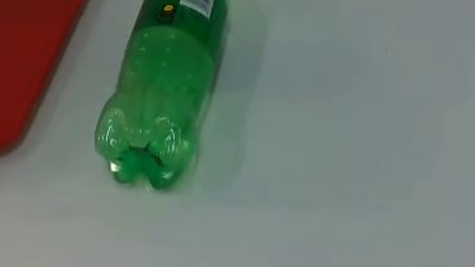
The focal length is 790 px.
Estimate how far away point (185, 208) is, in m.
0.498
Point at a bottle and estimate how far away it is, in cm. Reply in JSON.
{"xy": [149, 121], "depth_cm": 48.3}
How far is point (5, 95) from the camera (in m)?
0.566
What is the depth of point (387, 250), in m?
0.472
